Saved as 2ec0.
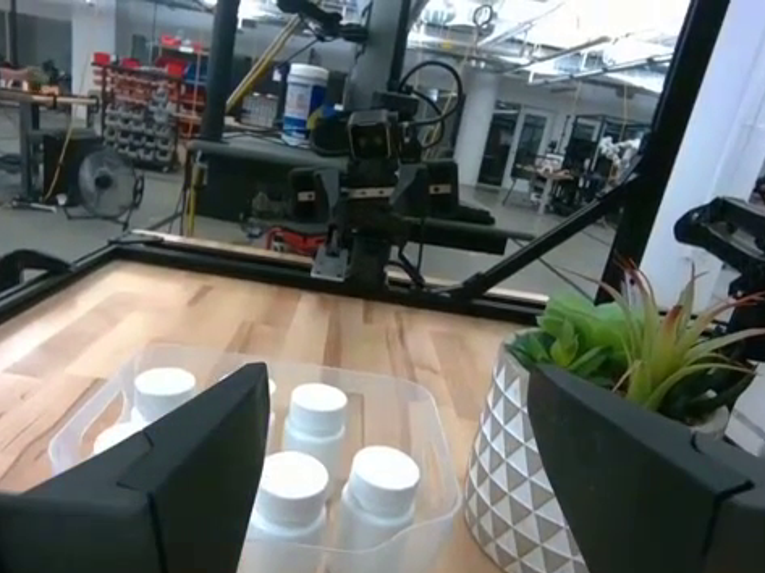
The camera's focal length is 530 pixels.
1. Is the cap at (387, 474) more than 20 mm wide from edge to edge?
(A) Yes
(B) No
A
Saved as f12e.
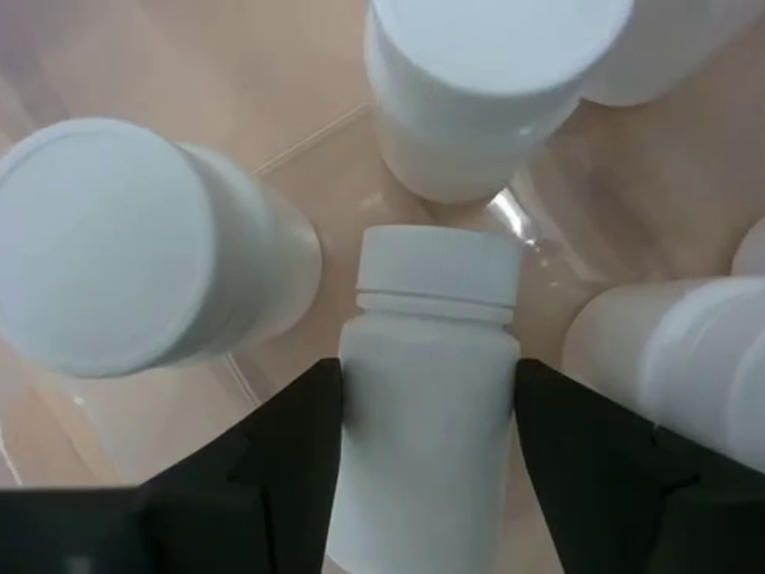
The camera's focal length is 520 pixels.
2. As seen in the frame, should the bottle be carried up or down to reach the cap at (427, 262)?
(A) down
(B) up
B
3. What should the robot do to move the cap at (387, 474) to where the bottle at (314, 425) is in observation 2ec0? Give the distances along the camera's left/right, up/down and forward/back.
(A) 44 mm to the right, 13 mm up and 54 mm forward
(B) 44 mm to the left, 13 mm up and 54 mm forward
B
